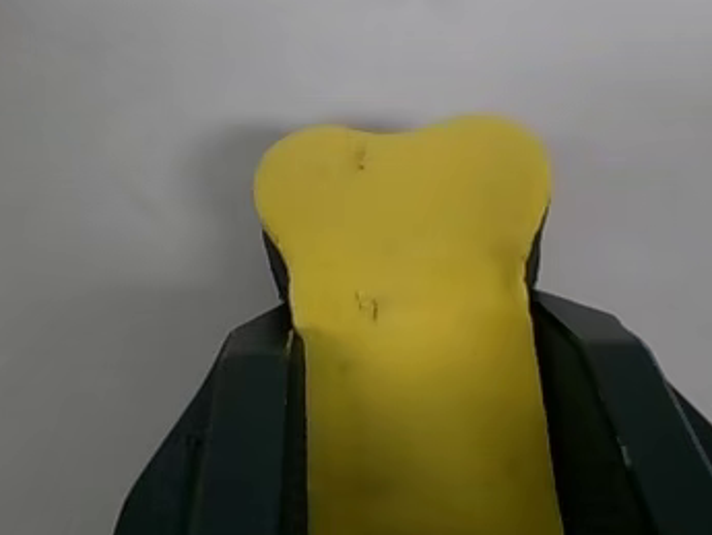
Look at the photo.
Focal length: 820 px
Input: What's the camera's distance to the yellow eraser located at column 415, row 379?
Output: 8.6 centimetres
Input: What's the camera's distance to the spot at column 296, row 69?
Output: 12.7 centimetres
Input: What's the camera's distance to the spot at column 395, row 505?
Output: 8.0 centimetres
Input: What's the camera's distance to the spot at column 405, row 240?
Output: 9.4 centimetres
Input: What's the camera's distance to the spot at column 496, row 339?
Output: 8.8 centimetres
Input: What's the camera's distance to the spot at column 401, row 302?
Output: 9.0 centimetres
